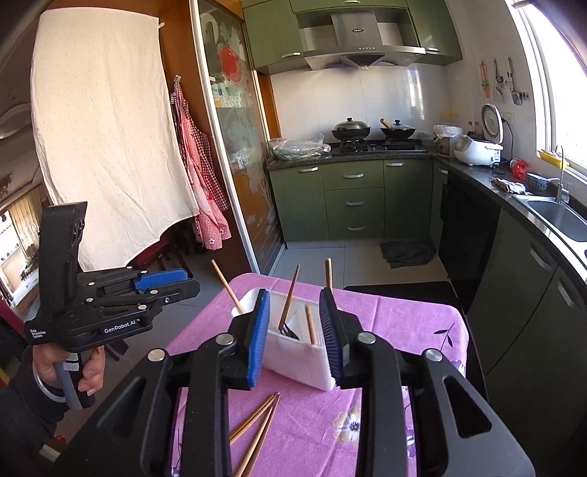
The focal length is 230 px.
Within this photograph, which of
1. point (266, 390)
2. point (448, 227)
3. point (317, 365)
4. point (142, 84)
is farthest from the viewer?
point (448, 227)

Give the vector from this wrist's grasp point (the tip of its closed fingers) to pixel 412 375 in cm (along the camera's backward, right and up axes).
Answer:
(6.6, 4.3, -1.2)

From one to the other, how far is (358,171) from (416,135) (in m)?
0.831

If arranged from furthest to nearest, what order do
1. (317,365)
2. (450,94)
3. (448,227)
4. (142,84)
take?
(450,94), (448,227), (142,84), (317,365)

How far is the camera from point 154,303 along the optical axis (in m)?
0.156

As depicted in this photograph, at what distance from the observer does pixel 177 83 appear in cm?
95.6

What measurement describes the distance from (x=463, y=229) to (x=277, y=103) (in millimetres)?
1882

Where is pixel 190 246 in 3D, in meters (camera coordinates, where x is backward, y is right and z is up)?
(-2.353, -1.122, -0.052)

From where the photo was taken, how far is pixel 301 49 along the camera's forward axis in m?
1.262

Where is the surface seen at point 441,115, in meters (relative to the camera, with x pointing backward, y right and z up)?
(-1.538, 1.422, 1.195)

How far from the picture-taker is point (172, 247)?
6.009 ft

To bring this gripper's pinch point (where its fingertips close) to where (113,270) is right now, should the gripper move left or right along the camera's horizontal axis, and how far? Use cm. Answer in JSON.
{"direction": "left", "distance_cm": 19.4}

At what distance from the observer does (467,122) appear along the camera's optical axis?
1.237 meters

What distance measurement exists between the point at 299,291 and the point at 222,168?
0.894 meters

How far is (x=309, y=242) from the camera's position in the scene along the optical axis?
201.9cm

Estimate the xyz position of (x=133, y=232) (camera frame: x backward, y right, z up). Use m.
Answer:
(-0.898, -0.760, 0.045)

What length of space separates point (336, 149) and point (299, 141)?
0.312 m

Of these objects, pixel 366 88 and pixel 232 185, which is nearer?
pixel 232 185

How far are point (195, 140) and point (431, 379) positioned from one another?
135.2 cm

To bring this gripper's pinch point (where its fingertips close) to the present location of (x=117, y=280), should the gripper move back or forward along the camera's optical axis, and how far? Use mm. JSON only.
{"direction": "forward", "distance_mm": 49}

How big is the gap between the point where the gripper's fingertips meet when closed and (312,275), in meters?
1.604

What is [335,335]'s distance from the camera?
0.274 feet

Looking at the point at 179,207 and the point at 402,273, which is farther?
the point at 402,273

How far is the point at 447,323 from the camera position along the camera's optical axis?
35.3 centimetres

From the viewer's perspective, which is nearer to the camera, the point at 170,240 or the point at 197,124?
the point at 197,124

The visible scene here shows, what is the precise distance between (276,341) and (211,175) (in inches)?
45.51

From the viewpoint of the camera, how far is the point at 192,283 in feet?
0.667
